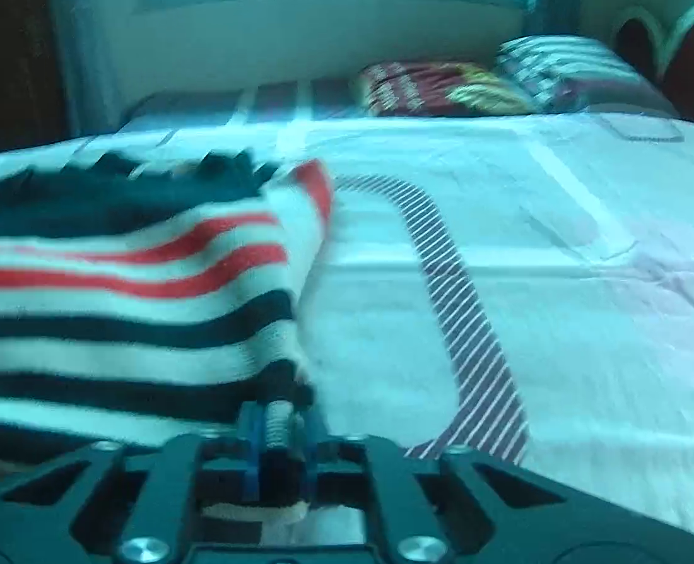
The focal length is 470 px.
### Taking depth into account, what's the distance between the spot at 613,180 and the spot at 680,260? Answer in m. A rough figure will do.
0.12 m

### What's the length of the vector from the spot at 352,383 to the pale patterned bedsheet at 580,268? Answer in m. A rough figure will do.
0.16 m

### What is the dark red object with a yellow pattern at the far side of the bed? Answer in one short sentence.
It looks like a pillow.

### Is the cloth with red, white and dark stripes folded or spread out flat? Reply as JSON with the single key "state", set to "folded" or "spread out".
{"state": "folded"}

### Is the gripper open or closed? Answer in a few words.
Closed, pinching some fabric

